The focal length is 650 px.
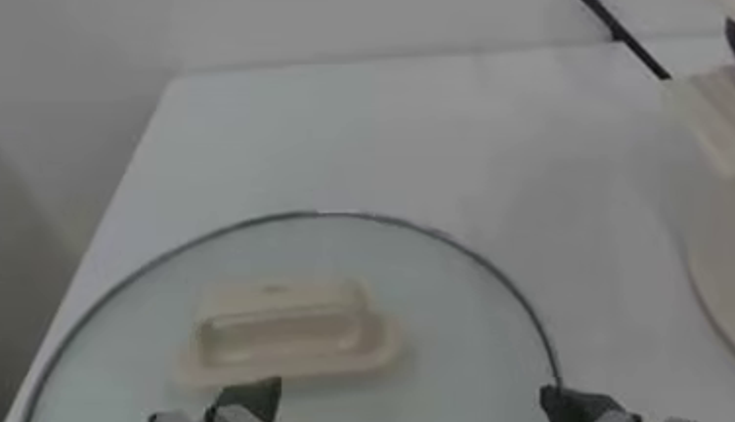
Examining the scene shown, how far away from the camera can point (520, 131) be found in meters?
0.54

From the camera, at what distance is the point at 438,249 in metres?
0.42

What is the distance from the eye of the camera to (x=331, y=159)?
520 millimetres

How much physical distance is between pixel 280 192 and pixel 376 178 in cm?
7.3

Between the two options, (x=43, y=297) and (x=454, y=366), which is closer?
(x=454, y=366)

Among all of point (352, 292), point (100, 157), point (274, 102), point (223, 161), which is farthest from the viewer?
point (100, 157)

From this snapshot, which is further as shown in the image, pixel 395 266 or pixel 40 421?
pixel 395 266

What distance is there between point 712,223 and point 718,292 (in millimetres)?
38

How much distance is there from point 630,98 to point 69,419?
0.50m

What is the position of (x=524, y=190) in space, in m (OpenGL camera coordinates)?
(0.116, 0.015, -0.473)

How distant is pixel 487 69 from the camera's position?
628mm

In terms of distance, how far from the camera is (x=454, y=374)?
1.132 feet

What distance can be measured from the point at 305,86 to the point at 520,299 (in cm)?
32.7

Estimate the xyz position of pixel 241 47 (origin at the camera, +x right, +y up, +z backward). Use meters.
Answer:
(-0.124, 0.159, -0.639)

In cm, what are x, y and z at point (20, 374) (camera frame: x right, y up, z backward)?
(-49.0, -23.0, -90.0)

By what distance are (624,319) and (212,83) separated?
0.44m

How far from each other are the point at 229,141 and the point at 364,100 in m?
0.13

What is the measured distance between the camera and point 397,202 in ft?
1.55

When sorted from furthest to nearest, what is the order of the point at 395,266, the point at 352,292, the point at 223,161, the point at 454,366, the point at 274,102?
the point at 274,102 → the point at 223,161 → the point at 395,266 → the point at 454,366 → the point at 352,292

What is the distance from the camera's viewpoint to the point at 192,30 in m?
0.63

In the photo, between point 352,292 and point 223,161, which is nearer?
point 352,292

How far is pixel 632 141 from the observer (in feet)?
1.69

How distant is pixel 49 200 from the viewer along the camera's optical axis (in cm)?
72.9
